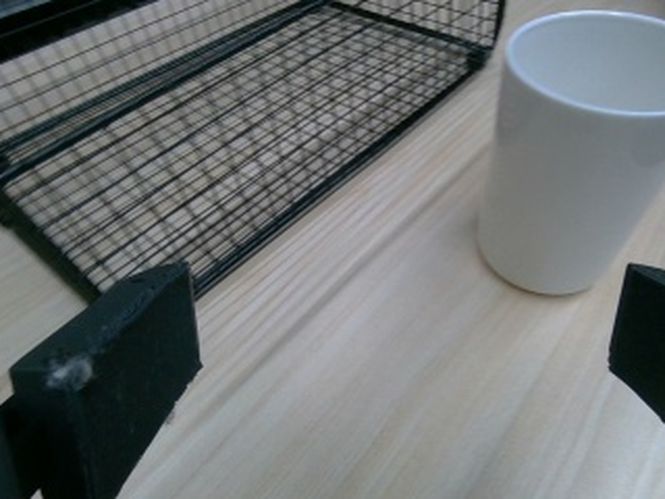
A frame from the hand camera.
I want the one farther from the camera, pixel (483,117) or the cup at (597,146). pixel (483,117)
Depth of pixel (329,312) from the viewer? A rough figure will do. 21 cm
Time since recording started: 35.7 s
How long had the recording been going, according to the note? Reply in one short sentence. The recording had been going for 35.7 seconds.
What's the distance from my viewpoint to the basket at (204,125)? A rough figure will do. 31 cm
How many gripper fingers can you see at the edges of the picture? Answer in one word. Two
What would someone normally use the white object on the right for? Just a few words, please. Holding drinks
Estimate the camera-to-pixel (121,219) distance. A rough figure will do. 26 cm
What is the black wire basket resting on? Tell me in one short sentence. The black wire basket is resting on a pale wooden surface.
